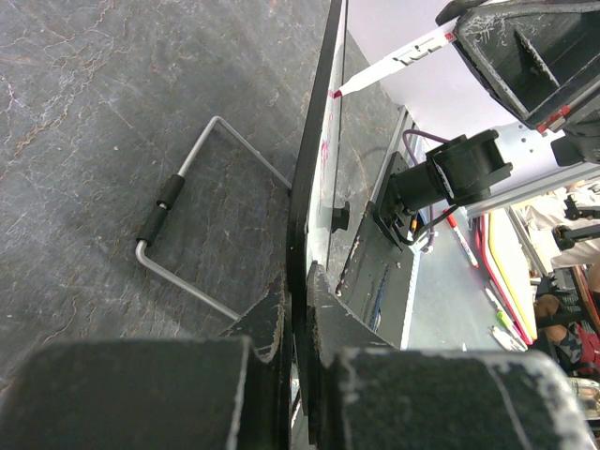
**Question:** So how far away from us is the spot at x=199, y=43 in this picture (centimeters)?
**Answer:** About 34.0 cm from the camera.

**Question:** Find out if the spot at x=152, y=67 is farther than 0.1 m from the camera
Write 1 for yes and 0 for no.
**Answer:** 1

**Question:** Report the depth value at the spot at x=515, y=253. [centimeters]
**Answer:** It's about 103.9 cm away.

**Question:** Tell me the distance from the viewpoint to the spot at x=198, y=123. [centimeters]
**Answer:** I'd estimate 30.3 cm.

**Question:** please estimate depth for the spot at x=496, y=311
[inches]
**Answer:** 30.4 in or so.

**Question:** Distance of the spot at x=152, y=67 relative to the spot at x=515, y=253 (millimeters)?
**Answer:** That's roughly 1059 mm.

